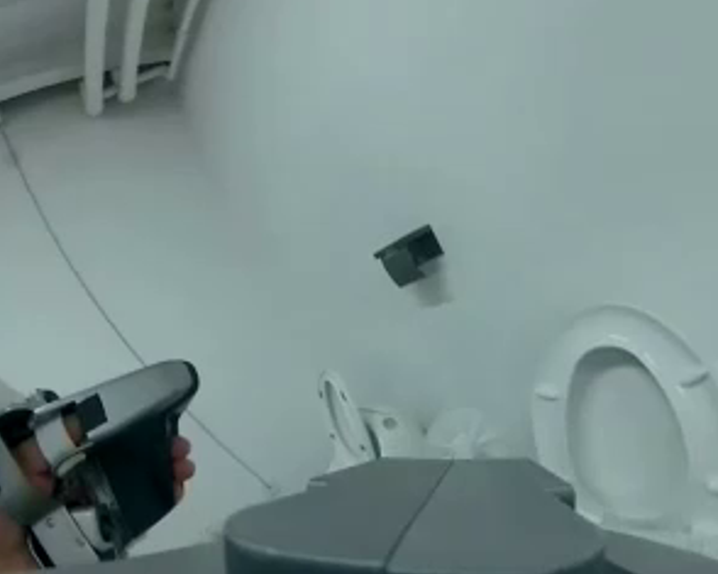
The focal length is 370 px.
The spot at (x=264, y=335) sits 1899 mm from the camera.
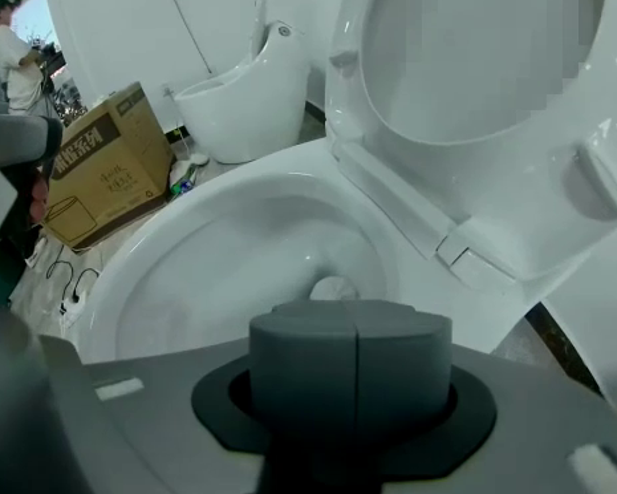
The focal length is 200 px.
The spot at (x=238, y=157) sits 982 mm from the camera.
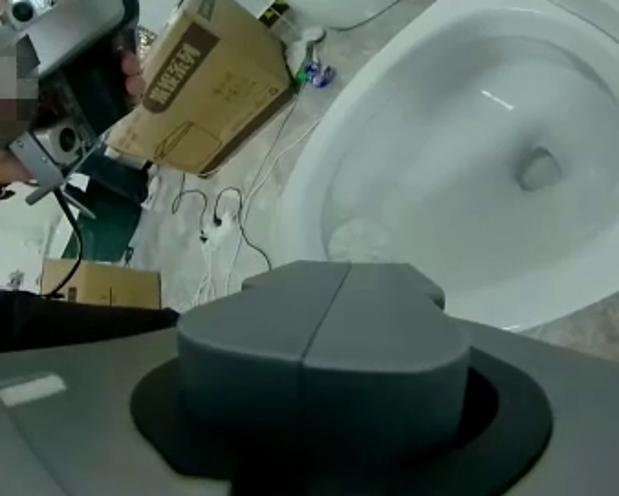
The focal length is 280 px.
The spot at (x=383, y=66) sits 282 mm from the camera.
